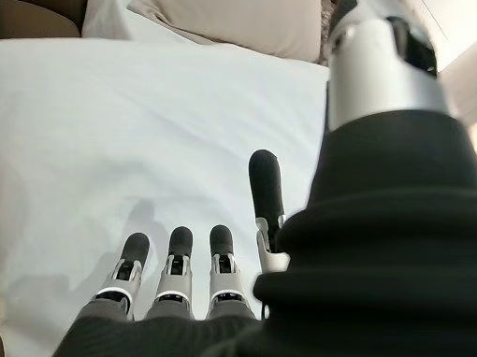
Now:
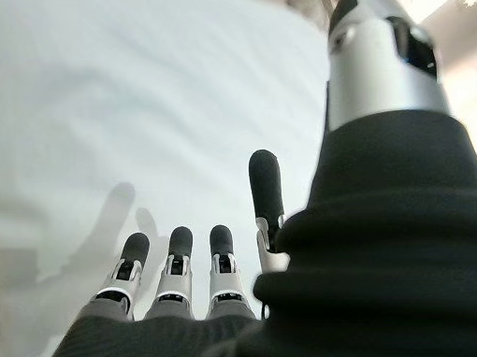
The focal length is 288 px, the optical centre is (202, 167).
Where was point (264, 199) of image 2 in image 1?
on the gripper
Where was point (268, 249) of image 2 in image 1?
on the gripper
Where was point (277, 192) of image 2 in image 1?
on the gripper
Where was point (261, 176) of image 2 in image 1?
on the gripper
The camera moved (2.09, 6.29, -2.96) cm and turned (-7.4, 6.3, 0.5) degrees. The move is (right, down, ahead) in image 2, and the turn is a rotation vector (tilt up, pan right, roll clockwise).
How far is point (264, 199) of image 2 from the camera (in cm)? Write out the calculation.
Match in image 1: it moves with the camera, so can't triangulate
Estimated depth ~ 10.9 cm
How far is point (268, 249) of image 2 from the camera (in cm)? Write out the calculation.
Match in image 1: it moves with the camera, so can't triangulate
Estimated depth ~ 11.0 cm
